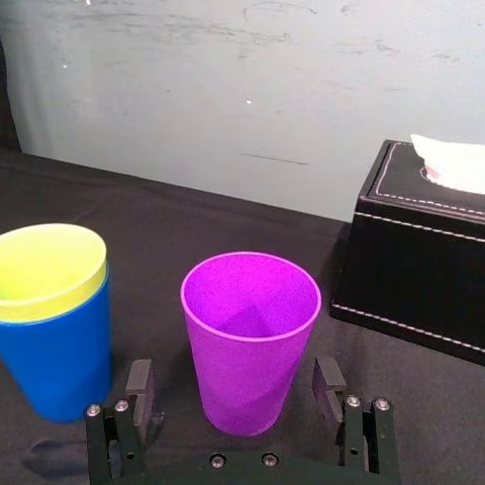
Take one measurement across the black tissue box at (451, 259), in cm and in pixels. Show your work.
Real size ≈ 9.9 cm
Opposite edges: (424, 345), (472, 194)
Apparent size = √((472 - 424)² + (345 - 194)²) = 158 px
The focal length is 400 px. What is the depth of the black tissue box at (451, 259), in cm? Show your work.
Distance from the camera = focal length · real size / apparent size = 400 · 9.9 / 158 = 25.1 cm
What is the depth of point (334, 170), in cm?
63.6
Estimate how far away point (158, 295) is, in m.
0.306
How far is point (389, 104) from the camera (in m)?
0.552
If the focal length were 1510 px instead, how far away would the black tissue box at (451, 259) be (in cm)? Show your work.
Distance from the camera = focal length · real size / apparent size = 1510 · 9.9 / 158 = 94.6 cm
